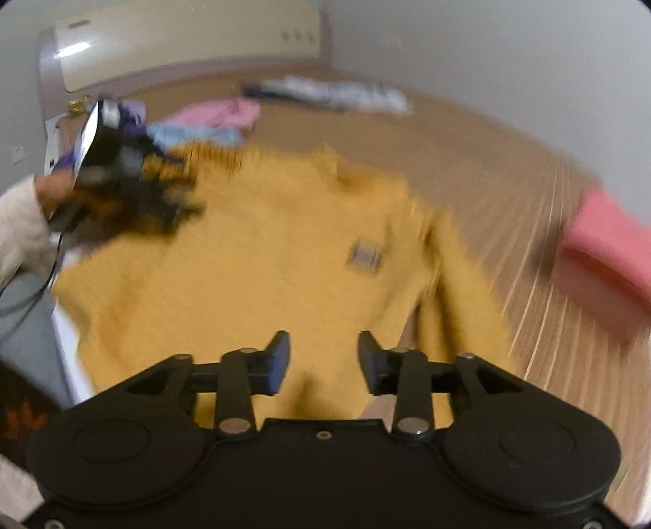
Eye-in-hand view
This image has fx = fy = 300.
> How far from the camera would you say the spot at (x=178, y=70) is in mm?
1173 millimeters
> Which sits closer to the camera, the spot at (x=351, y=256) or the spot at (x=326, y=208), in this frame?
The spot at (x=351, y=256)
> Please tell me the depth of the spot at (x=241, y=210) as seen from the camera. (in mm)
377 millimeters
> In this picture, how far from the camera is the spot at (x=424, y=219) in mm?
371 millimeters
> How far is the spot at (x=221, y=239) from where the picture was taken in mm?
335 millimeters
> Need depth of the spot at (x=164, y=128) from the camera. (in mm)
532 millimeters
